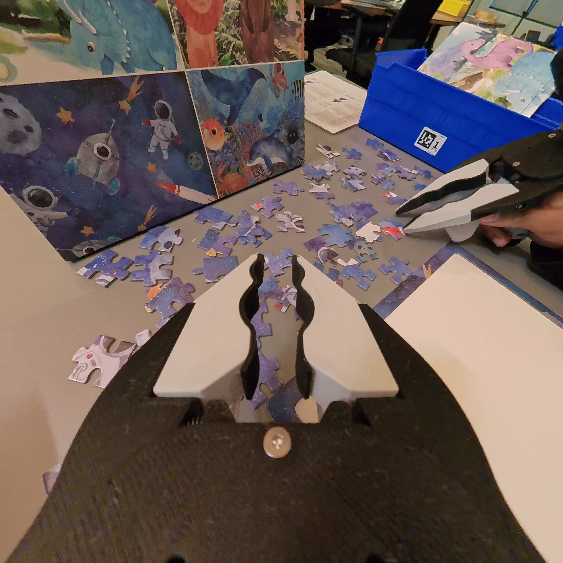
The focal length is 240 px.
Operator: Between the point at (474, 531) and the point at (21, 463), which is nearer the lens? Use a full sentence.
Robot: Comparing the point at (21, 463) with the point at (474, 531), the nearer to the camera is the point at (474, 531).
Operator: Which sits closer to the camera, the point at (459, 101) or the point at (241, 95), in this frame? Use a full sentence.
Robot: Looking at the point at (459, 101) and the point at (241, 95), the camera sits closer to the point at (241, 95).
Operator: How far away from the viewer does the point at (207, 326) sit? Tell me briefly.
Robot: The camera depth at the point at (207, 326) is 8.4 cm.
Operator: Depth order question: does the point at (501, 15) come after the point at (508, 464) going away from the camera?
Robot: yes
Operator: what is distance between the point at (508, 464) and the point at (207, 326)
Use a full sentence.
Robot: The point at (508, 464) and the point at (207, 326) sit about 23.1 cm from each other.
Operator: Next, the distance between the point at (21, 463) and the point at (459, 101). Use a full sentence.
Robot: Going straight from the point at (21, 463) to the point at (459, 101) covers 57.2 cm.
